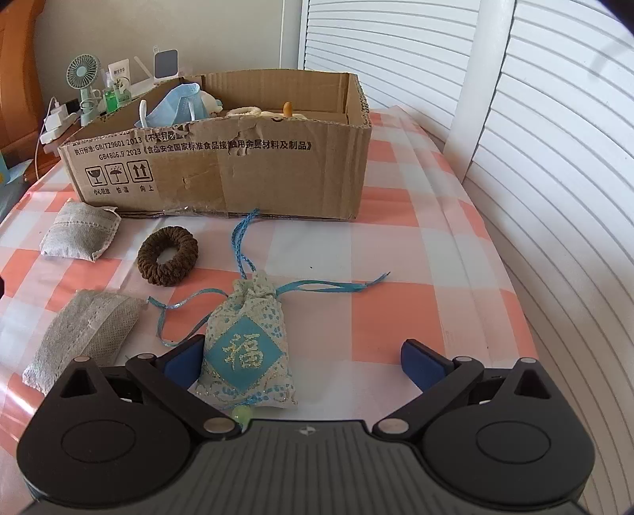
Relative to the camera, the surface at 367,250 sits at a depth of 203 mm.
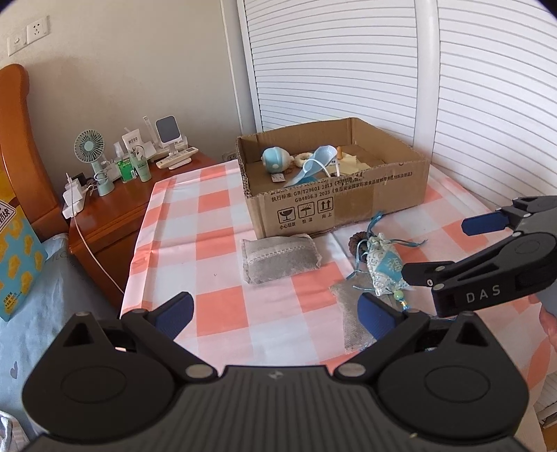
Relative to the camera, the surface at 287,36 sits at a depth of 663 mm.
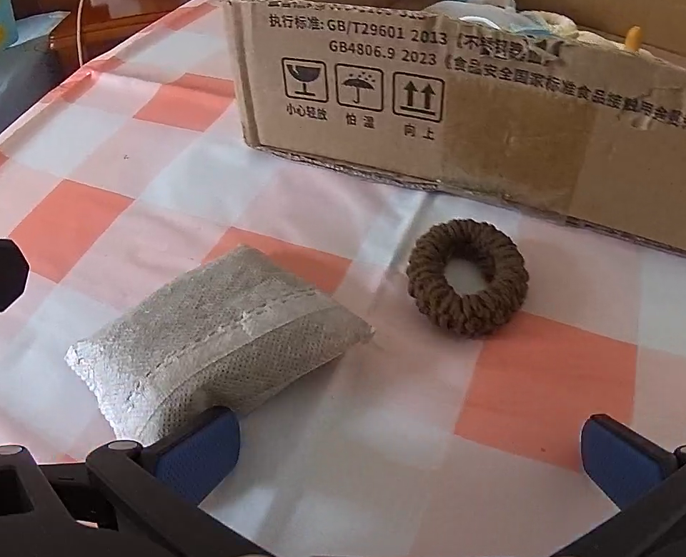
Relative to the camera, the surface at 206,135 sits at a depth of 266 mm.
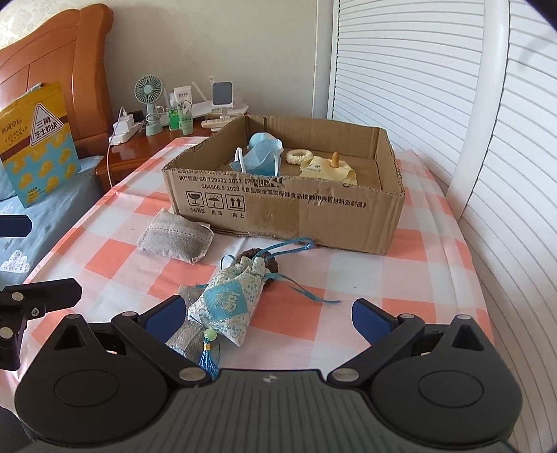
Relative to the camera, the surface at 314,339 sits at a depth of 198 mm.
